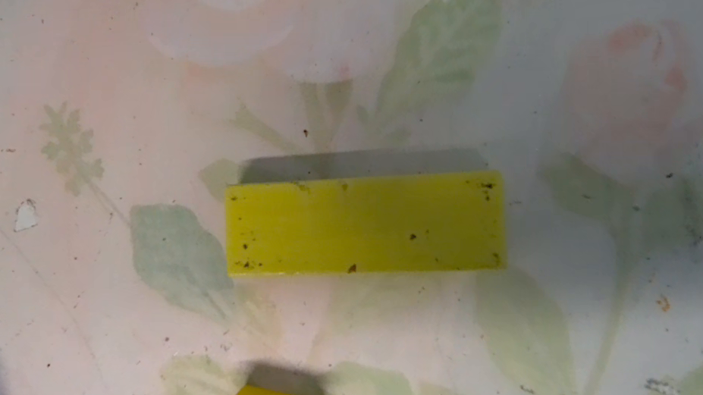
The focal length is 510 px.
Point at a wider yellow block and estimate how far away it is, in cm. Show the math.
Position in the image: (426, 222)
Edges: (226, 230), (503, 219)
Span in the image = √((503 − 226)² + (230 − 219)²) = 277 px
Physical span ≈ 8.9 cm
Distance from the camera = focal length × physical span / span in the image = 510 × 8.9 / 277 = 16.4 cm
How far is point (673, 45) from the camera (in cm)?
16.4
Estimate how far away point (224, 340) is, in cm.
18.4
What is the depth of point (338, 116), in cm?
18.1
